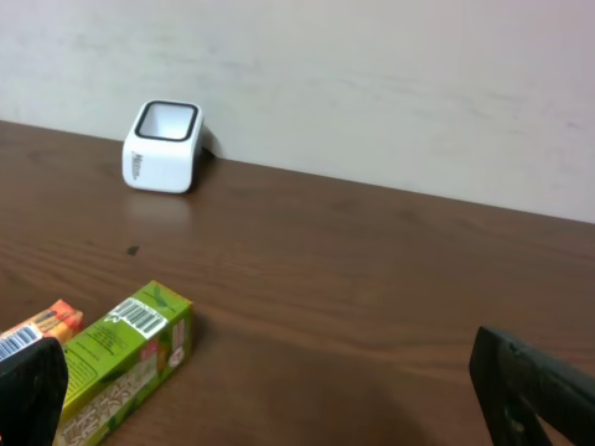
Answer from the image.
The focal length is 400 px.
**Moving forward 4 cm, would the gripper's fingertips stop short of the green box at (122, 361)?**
Yes.

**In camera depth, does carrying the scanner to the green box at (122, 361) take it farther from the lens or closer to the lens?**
Closer.

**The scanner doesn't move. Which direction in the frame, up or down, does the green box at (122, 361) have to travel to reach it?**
Up.

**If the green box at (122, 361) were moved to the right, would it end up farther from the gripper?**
No.

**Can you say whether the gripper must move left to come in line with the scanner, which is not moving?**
Yes.

